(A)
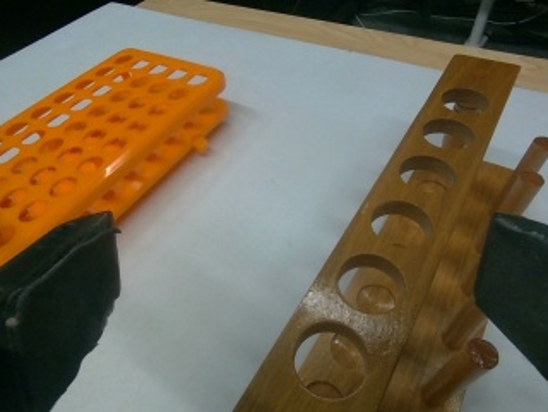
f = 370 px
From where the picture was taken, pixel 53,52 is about 46.8 cm away.
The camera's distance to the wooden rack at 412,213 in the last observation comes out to 15.3 cm.
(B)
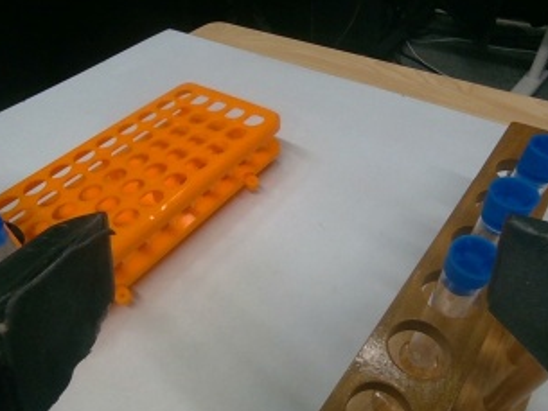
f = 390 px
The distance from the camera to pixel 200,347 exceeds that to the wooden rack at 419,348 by 9.4 cm.
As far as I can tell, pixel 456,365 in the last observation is 14.2 cm from the camera.
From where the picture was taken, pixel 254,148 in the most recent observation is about 31.6 cm away.
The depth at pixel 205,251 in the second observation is 29.7 cm.
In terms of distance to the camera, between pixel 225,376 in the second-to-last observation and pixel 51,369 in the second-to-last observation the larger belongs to pixel 225,376 in the second-to-last observation.
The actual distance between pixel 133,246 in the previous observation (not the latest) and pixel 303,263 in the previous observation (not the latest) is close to 11.7 cm.
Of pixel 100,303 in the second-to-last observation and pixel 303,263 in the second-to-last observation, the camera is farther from pixel 303,263 in the second-to-last observation.
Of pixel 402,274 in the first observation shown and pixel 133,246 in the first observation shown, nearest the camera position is pixel 402,274 in the first observation shown.
